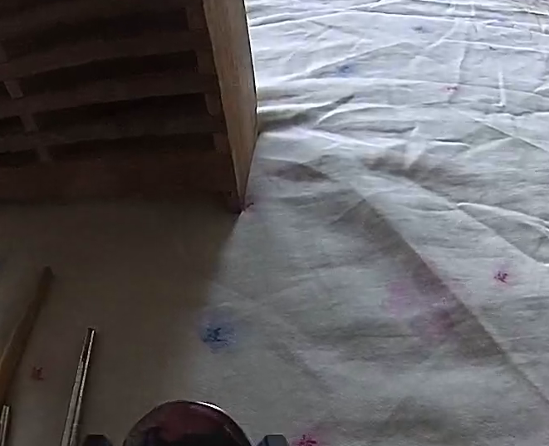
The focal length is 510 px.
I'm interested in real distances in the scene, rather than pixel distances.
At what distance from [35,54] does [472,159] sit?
0.170 meters

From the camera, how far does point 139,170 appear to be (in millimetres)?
186

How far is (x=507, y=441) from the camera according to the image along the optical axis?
0.386 feet

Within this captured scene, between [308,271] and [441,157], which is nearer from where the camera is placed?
[308,271]

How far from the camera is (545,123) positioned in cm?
22.3

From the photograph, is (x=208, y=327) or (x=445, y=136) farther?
(x=445, y=136)

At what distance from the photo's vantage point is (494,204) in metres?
0.183

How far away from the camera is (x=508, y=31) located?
0.308 meters

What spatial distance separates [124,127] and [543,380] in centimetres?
15.7

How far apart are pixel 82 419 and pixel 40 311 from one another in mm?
48

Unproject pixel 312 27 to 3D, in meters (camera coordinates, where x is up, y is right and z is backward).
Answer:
(0.127, 0.028, -0.316)

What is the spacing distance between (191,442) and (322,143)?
14.4 centimetres

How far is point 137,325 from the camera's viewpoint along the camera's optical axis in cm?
15.4

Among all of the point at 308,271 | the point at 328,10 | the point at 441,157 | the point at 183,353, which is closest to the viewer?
the point at 183,353

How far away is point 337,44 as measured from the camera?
29.4cm

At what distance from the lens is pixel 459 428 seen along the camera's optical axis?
0.122 meters

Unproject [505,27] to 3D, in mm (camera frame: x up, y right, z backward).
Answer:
(140, 163, -313)

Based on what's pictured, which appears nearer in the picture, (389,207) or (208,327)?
(208,327)

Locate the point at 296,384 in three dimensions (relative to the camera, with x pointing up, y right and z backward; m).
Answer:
(-0.044, 0.007, -0.136)

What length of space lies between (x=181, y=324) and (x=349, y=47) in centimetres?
20.6

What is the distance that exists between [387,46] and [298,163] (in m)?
0.129

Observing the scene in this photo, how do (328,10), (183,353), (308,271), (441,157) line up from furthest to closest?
(328,10) > (441,157) > (308,271) > (183,353)

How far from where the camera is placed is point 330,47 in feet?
0.953
